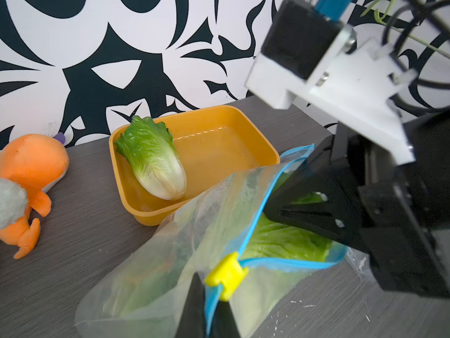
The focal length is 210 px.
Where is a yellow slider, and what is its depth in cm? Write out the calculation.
Location: (227, 272)
Endpoints: (217, 265), (238, 285)
Size in pixels = sqrt((238 - 217)**2 + (285 - 265)**2) = 29 px
Actual size ~ 1.0 cm
Depth = focal length * actual size / size in pixels = 210 * 1.0 / 29 = 7.2 cm
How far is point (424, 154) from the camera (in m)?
0.099
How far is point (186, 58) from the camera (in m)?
0.573
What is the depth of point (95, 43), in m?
0.442
